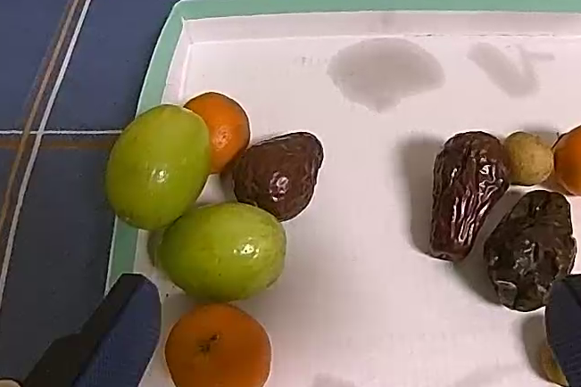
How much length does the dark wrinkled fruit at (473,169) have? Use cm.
It measures roughly 5.0 centimetres.
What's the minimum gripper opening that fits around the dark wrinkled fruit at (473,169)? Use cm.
Probably around 2.8 centimetres.
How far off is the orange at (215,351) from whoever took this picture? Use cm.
Maybe 17.2 centimetres.
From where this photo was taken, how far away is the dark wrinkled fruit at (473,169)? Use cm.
It's roughly 21.6 centimetres from the lens.
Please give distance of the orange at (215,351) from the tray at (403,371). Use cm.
Around 7.3 centimetres.
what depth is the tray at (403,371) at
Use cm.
Looks like 19.7 centimetres.
